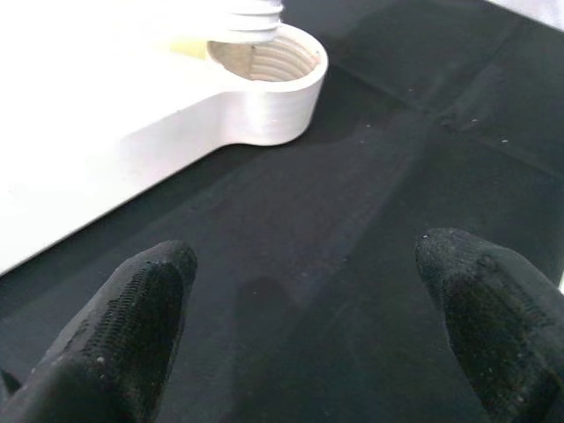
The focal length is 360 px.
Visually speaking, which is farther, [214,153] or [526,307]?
[214,153]

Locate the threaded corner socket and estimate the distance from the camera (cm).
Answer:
[269,61], 23.9 cm

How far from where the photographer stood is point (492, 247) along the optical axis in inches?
3.15

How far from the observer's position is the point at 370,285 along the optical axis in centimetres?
18.6

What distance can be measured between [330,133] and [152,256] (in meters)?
0.193

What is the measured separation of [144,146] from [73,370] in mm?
139

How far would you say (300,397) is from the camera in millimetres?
151

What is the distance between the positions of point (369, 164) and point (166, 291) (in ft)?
0.620

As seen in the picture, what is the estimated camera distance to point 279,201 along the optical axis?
214 millimetres

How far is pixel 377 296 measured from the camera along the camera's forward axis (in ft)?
0.599

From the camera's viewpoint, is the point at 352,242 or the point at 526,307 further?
the point at 352,242

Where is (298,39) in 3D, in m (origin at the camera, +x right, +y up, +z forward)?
(0.009, 0.108, 0.227)

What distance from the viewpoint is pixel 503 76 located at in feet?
1.091

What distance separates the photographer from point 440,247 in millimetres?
92

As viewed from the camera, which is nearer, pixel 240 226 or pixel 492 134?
pixel 240 226

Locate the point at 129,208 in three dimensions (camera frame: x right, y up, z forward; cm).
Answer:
(-8.4, 0.1, 19.6)

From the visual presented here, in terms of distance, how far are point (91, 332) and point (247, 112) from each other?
0.163 m

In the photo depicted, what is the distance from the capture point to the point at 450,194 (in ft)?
0.763
